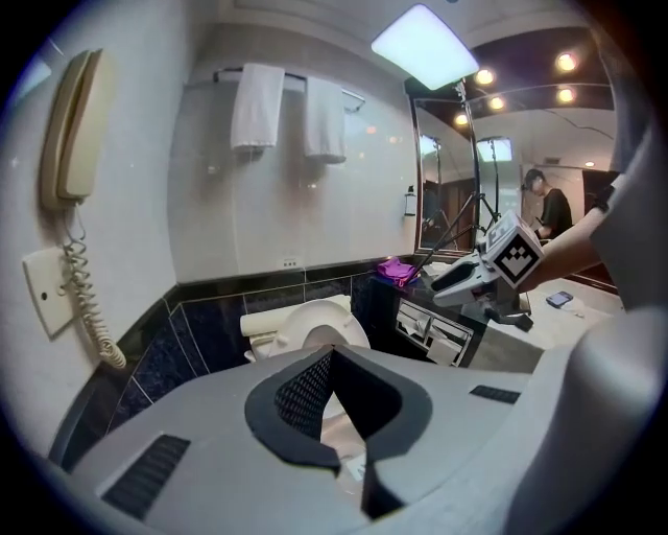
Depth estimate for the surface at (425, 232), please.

90.8 cm

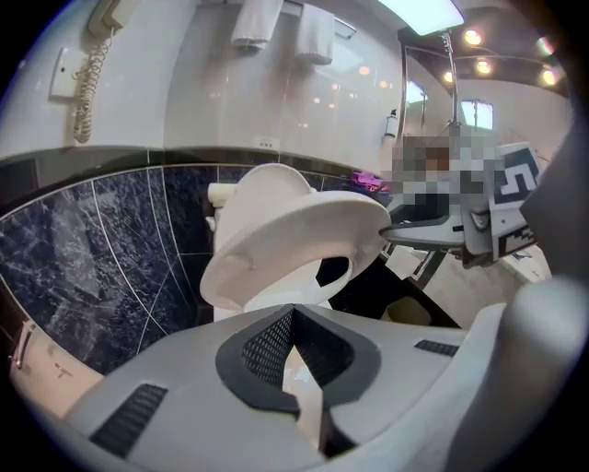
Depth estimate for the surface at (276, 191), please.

40.0 cm

